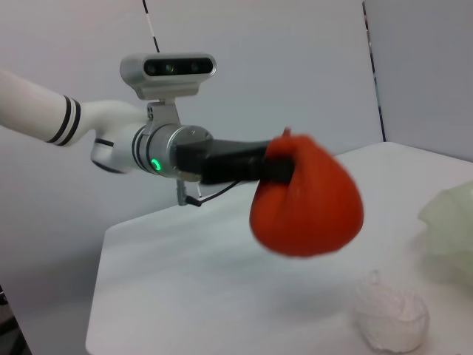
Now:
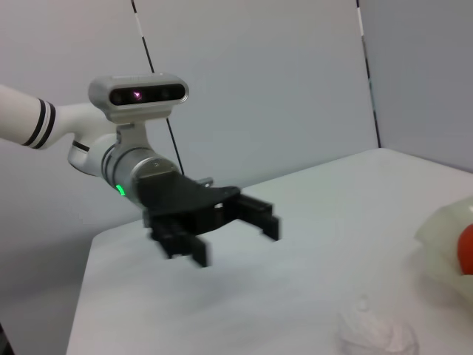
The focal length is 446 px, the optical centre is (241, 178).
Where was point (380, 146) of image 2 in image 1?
[385, 140]
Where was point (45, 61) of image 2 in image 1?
[61, 60]
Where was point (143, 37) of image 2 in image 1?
[154, 37]
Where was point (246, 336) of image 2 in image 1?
[264, 312]
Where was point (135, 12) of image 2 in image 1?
[146, 13]
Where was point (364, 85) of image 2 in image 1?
[369, 80]
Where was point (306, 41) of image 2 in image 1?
[312, 38]
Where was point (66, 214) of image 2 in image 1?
[81, 209]
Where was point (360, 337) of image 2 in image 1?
[373, 308]
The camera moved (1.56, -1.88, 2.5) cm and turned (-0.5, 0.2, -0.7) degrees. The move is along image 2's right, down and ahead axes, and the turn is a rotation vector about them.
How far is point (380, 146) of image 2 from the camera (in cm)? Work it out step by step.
Same point in image 1: (385, 140)
Lens distortion: small
Corrected for the turn = (385, 140) rotated by (0.5, -0.2, 0.7) degrees = (384, 138)
Shift in y = 138 - 146 = -8 px, too small to triangulate
Depth by eye ≈ 91.7 cm
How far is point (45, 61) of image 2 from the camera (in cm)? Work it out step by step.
Same point in image 1: (61, 60)
Lens distortion: small
Corrected for the turn = (61, 60) rotated by (0.5, -0.2, 0.7) degrees = (60, 53)
Shift in x = 60 - 45 = 15 px
Pixels from centre = 60 - 241 = -181 px
Depth = (focal length × move right - pixels from centre × move ahead) / shift = (446 × 1.56 - (-181) × 2.5) / 15 = (695.76 - (-452.5)) / 15 = 1148.26 / 15 = 76.6 cm
